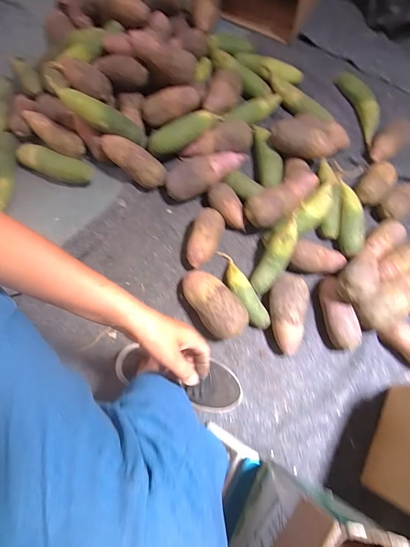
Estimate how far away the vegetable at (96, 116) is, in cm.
73.4
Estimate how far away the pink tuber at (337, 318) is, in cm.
66.9
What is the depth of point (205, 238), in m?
0.682
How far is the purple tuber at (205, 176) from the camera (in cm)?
73.4
